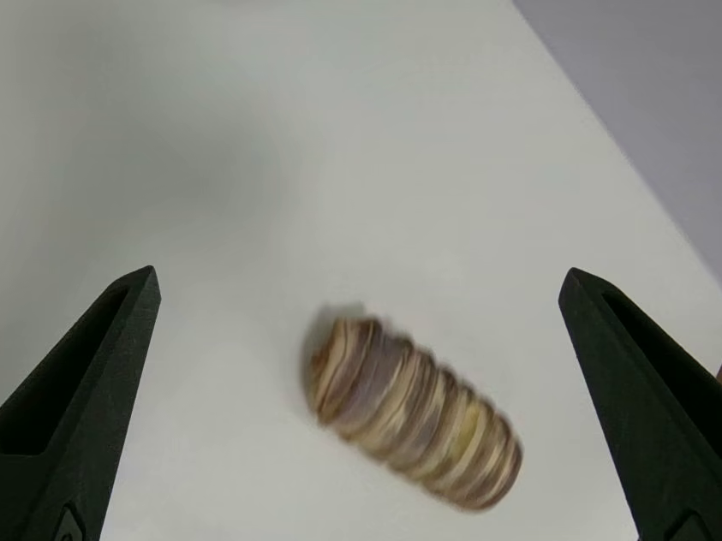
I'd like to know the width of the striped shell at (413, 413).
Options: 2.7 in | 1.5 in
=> 2.7 in
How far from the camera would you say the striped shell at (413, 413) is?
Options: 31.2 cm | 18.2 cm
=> 31.2 cm
